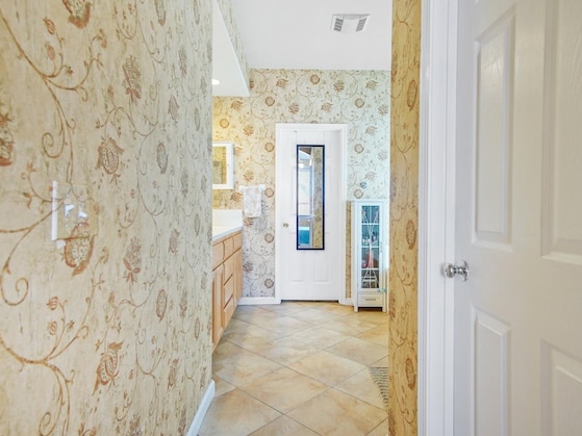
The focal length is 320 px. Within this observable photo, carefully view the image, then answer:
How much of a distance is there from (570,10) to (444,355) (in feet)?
3.23

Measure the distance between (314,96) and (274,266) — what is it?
6.91 feet

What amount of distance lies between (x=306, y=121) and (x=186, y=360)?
3039 millimetres

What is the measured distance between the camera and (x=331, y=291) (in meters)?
3.94

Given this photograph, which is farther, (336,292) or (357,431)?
(336,292)

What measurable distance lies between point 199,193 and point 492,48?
137 centimetres

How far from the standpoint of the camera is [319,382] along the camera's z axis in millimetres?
2097

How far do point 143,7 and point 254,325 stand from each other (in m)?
2.74

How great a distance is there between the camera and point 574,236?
63 cm

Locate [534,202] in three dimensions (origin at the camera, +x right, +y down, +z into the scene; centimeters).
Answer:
(57, -4, 73)

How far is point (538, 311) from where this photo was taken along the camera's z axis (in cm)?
70

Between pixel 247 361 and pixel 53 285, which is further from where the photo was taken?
pixel 247 361

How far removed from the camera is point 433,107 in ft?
3.48

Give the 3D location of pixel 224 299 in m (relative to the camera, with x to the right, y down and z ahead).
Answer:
(-0.55, 0.67, 2.66)

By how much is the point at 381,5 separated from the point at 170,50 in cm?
203

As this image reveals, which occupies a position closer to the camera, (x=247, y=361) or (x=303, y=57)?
(x=247, y=361)

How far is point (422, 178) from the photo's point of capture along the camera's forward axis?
1.10m

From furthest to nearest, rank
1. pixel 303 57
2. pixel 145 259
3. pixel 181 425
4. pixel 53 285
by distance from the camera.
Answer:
1. pixel 303 57
2. pixel 181 425
3. pixel 145 259
4. pixel 53 285

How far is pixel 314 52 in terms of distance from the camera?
132 inches

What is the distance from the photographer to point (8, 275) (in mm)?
526

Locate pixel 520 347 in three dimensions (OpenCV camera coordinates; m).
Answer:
(0.56, 0.31, 0.77)

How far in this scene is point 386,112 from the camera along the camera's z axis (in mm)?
3820

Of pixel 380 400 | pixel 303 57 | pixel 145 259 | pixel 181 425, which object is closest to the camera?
pixel 145 259
